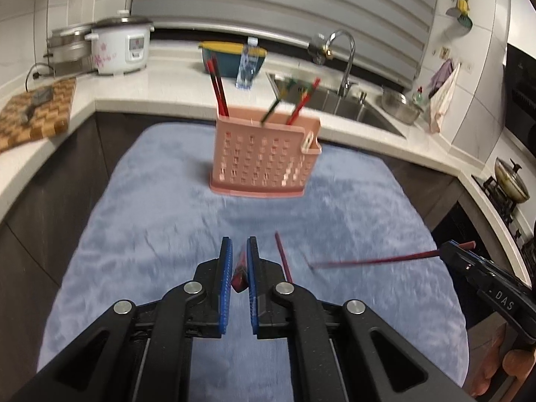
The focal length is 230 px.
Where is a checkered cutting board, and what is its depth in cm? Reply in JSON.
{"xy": [53, 117], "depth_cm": 38.6}
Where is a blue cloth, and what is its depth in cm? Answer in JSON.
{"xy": [149, 224], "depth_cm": 33.0}
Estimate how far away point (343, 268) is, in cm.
31.6
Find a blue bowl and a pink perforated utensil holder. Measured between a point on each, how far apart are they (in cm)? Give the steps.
Blue bowl: at (229, 58), depth ~ 72.8 cm
Pink perforated utensil holder: at (263, 156), depth ~ 36.7 cm
Gap in the image plane ~ 40.5 cm
Depth gap = 72.8 - 36.7 = 36.1 cm
Distance = sqrt(gap in the image plane**2 + depth gap**2) = sqrt(40.5**2 + 36.1**2) = 54.3 cm
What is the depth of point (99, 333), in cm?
4.2
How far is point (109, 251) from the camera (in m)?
0.279
